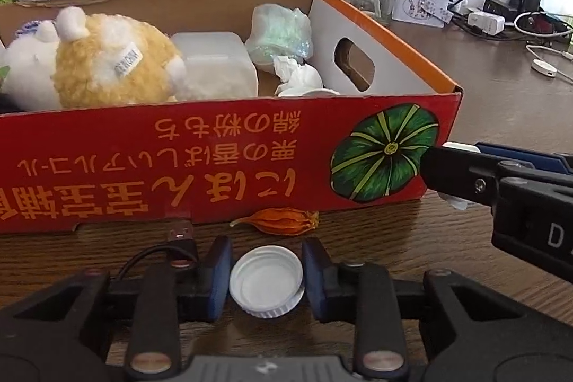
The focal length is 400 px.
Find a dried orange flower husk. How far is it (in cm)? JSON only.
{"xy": [282, 220], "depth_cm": 18.8}
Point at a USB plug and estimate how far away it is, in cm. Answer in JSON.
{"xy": [181, 236], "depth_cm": 17.8}
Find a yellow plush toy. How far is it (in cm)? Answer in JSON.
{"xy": [112, 65], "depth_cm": 14.2}
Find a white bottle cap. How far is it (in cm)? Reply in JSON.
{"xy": [266, 286], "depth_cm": 13.2}
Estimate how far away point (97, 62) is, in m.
0.14
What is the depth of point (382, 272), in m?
0.10
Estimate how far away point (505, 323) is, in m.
0.06
